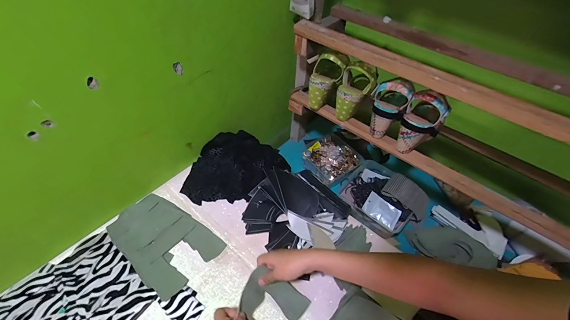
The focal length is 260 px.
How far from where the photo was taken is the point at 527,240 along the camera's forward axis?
70.7cm

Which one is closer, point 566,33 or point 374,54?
point 374,54

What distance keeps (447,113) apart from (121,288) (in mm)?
736

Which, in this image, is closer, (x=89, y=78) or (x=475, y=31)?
(x=89, y=78)

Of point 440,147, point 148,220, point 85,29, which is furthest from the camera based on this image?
point 440,147

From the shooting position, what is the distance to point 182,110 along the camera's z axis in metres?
0.589

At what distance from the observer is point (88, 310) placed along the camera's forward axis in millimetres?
467

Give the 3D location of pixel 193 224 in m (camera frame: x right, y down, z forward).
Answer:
(-0.208, 0.146, 0.588)

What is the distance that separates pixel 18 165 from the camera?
0.401 m

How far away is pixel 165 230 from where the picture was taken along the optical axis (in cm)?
57.0

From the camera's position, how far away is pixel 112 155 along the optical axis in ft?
1.680

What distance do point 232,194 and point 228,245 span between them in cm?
12.5

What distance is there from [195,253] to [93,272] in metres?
0.194

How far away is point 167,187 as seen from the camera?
66.8cm

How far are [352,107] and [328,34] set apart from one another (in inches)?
7.02

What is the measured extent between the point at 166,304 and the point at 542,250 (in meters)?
0.933

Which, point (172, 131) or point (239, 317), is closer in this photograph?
point (239, 317)

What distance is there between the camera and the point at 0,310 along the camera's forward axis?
1.518 ft

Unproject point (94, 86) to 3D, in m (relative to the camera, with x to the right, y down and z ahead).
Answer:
(-0.311, -0.120, 0.425)

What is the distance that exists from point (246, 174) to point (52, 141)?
0.368 meters

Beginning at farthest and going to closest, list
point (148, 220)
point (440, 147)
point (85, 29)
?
point (440, 147) > point (148, 220) > point (85, 29)

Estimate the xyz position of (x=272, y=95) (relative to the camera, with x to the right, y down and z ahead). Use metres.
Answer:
(-0.042, -0.207, 0.834)

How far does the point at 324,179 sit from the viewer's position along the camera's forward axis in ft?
2.679
